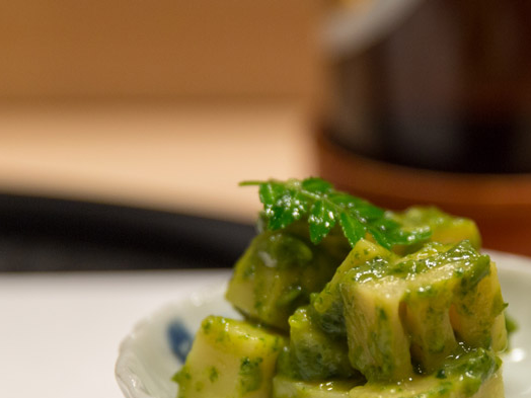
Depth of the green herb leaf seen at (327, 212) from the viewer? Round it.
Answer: Around 28 centimeters.
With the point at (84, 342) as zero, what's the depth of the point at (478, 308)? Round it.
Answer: Around -8 centimeters.
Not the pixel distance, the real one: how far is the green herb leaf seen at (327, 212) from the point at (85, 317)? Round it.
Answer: Around 10 centimeters.
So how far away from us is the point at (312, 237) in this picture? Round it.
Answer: Around 27 centimeters.
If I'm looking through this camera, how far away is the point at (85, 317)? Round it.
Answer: Around 36 centimeters.
